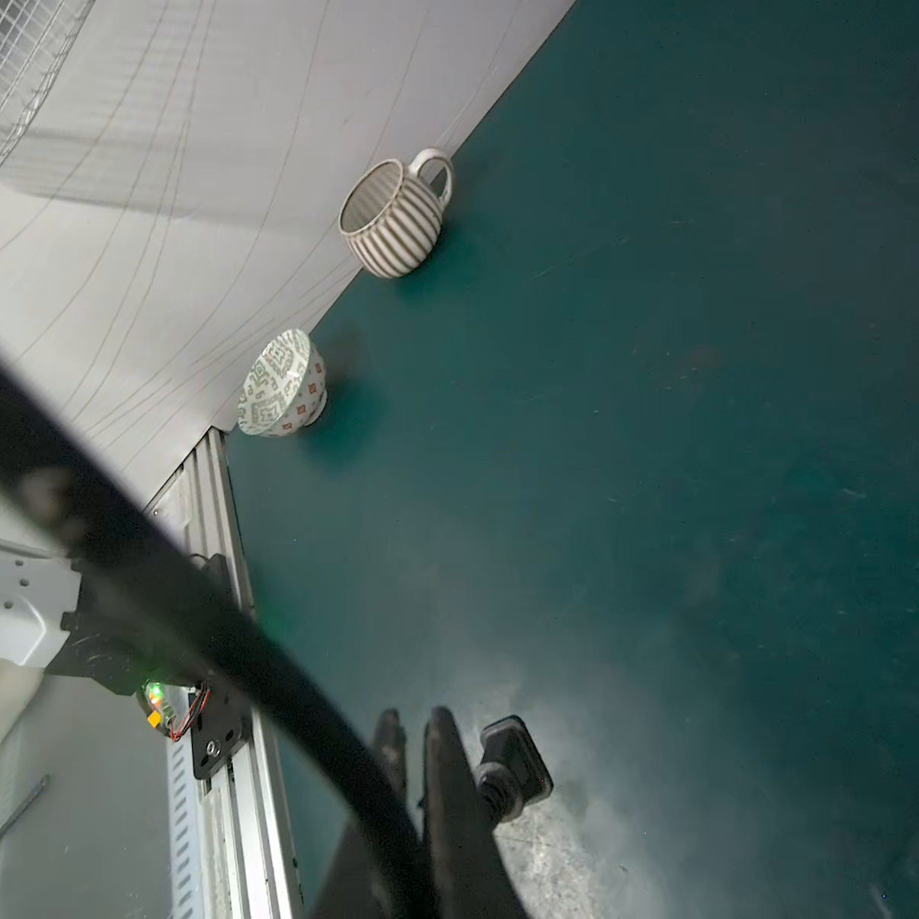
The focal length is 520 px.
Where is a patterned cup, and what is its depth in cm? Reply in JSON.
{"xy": [393, 208], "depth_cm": 51.7}
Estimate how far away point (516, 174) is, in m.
0.530
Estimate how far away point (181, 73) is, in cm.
51.1
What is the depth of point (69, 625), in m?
0.383
